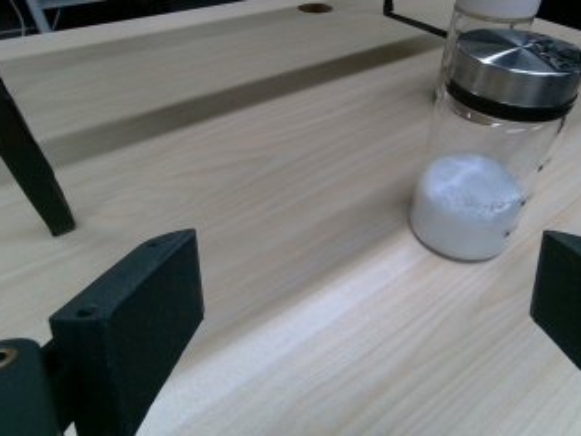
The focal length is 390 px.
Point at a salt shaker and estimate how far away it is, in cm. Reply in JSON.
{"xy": [518, 69], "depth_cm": 14.0}
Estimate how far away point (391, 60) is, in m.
0.388
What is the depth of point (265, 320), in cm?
16.9
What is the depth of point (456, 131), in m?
0.166
